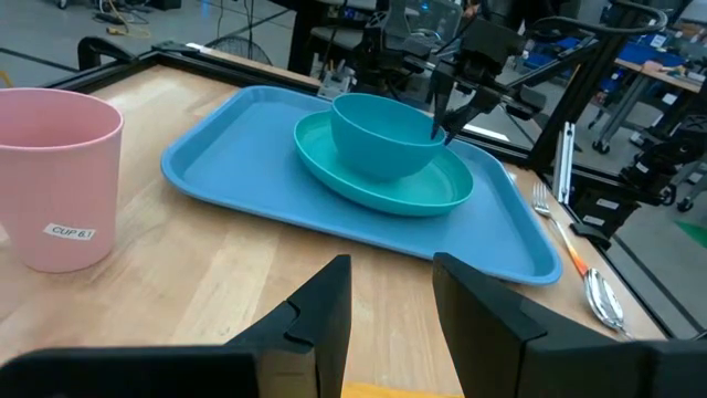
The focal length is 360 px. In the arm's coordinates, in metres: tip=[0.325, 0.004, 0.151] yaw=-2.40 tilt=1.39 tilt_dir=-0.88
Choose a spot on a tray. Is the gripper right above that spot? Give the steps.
Tray: at (232, 164)
Where the gripper would land: below the image
Gap right in the image: about -0.125 m
Gap up in the image: about 0.307 m
Image right, in the arm's axes = (cos(yaw), sin(yaw)) = (cos(-2.40), sin(-2.40)) = (-0.737, -0.675)
Image up, in the arm's axes = (-sin(yaw), cos(yaw)) = (0.675, -0.737)
Move = gap right * image right + gap up * image up = -0.125 * (-0.737, -0.675) + 0.307 * (0.675, -0.737) = (0.299, -0.142) m
New position = tip + move = (0.325, 0.004) + (0.299, -0.142) = (0.624, -0.138) m
Distance to move = sqrt(0.299^2 + (-0.142)^2) = 0.331 m
Lined up (within 0.02 m)? 0.331 >= 0.02, so no
